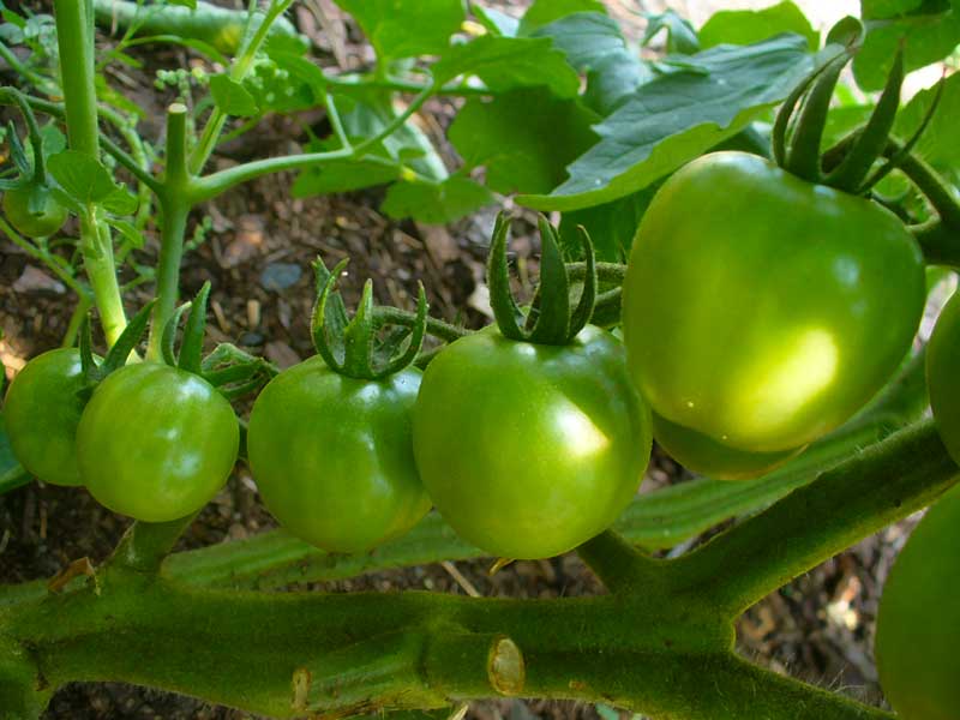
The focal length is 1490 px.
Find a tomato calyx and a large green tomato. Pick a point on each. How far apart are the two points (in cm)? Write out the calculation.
Tomato calyx: pixel (855, 145), depth ≈ 17.3 cm
Large green tomato: pixel (765, 310), depth ≈ 16.9 cm
Gap across the image ≈ 2.2 cm
Depth gap = 17.3 − 16.9 = 0.4 cm
Total distance = √(gap across the image² + depth gap²) = √(2.2² + 0.4²) = 2.2 cm
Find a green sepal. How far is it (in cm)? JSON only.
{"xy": [871, 135], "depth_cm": 17.0}
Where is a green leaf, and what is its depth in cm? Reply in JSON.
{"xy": [679, 119], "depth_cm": 25.9}
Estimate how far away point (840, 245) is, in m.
0.167
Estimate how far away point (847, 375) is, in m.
0.172
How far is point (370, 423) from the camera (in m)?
0.207
